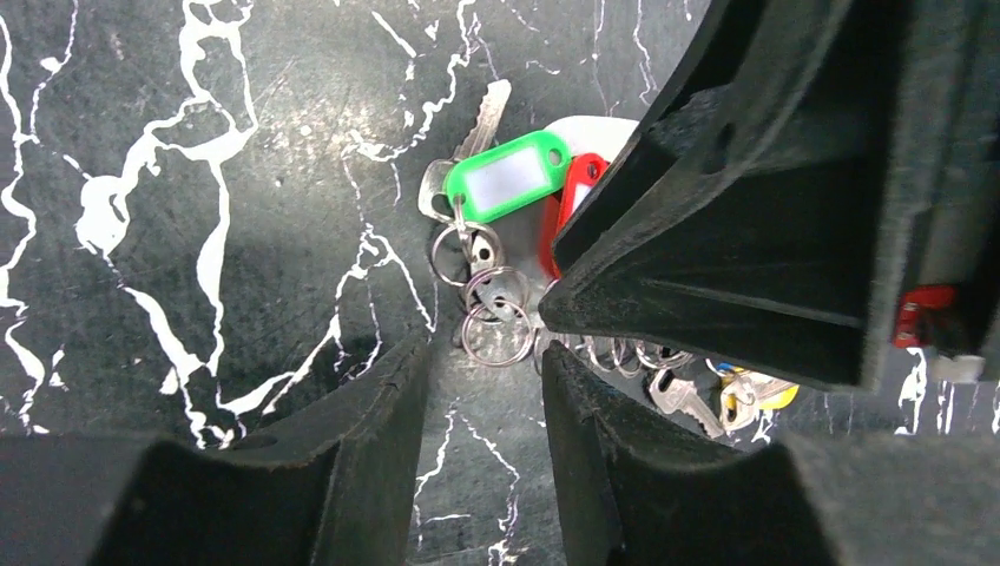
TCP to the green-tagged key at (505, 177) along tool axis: 50 mm
